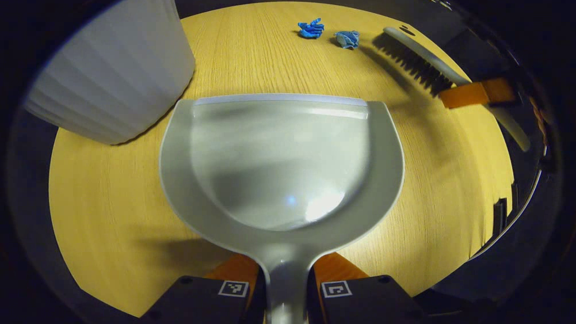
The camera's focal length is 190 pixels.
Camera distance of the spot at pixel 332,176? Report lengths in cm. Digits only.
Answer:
15.9
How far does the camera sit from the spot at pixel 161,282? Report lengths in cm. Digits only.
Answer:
13.0
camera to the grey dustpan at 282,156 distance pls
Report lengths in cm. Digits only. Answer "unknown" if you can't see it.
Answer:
16.3
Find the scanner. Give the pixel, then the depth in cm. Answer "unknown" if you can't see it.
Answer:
unknown
